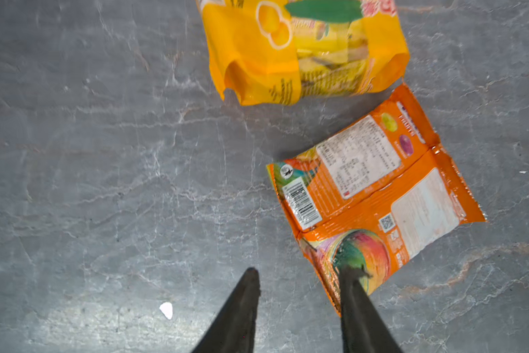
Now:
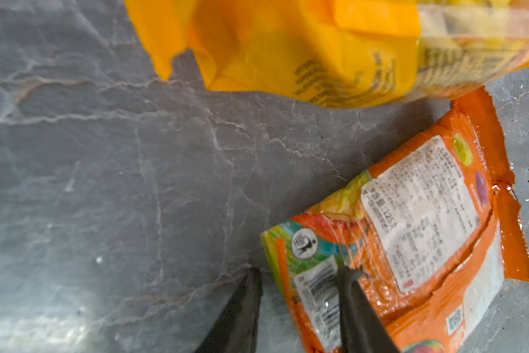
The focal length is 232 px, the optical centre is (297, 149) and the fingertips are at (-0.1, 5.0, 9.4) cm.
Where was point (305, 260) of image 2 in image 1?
[287, 179]
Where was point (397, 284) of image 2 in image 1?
[340, 193]
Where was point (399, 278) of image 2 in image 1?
[341, 190]
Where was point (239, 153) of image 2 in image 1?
[257, 132]
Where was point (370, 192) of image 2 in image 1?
[322, 146]
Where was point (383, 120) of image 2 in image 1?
[341, 112]
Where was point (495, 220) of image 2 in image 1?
[425, 167]
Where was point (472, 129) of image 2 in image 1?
[399, 110]
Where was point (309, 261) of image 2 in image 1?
[289, 179]
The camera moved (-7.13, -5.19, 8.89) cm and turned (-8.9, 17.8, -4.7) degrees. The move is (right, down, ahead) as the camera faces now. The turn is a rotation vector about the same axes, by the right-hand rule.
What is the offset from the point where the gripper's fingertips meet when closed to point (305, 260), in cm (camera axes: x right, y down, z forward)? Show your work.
In image 1: (287, 179)
Lens distortion: small
Without the rotation = (287, 179) rotated by (8.9, -17.8, 4.7) degrees = (211, 139)
Shift in y = 139 - 260 = -121 px
Pixels from centre = 139 - 149 = -10 px
Depth = (focal length * move down - pixels from centre * move ahead) / shift = (232 * (-5.19) - (-10) * 8.89) / (-121) = (-1204.08 - (-88.9)) / (-121) = -1115.18 / (-121) = 9.2 cm
Right of the camera ~ 0.3 cm
Down from the camera ~ 4.1 cm
Offset = (right, down, depth) - fingertips = (0.3, 4.1, 9.2) - (-0.1, 5.0, 9.4) = (0.4, -0.9, -0.2) cm
Between the fingers? yes
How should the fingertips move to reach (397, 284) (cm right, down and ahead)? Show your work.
In image 1: (340, 193)
Lens distortion: small
Without the rotation = (340, 193) rotated by (8.9, -17.8, 4.7) degrees = (265, 156)
Shift in x = 265 - 397 = -132 px
Pixels from centre = 265 - 297 = -32 px
Depth = (focal length * move right - pixels from centre * move ahead) / shift = (232 * (-7.13) - (-32) * 8.89) / (-132) = (-1654.16 - (-284.48)) / (-132) = -1369.68 / (-132) = 10.4 cm
Right of the camera ~ 4.5 cm
Down from the camera ~ 5.7 cm
Offset = (right, down, depth) - fingertips = (4.5, 5.7, 10.4) - (-0.1, 5.0, 9.4) = (4.6, 0.7, 1.0) cm
Between the fingers? maybe
